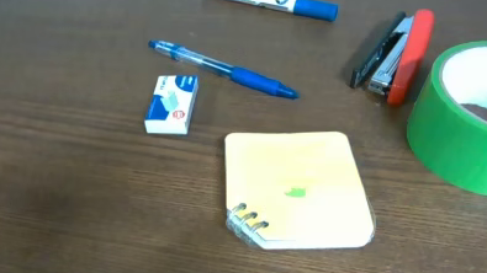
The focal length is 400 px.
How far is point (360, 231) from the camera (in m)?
0.220
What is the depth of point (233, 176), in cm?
24.9
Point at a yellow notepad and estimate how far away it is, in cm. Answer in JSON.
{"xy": [298, 207], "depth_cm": 23.2}
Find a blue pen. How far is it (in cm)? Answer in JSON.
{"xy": [244, 76], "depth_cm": 31.7}
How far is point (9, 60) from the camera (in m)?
0.373
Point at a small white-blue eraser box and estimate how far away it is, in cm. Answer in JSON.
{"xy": [167, 121], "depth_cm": 28.5}
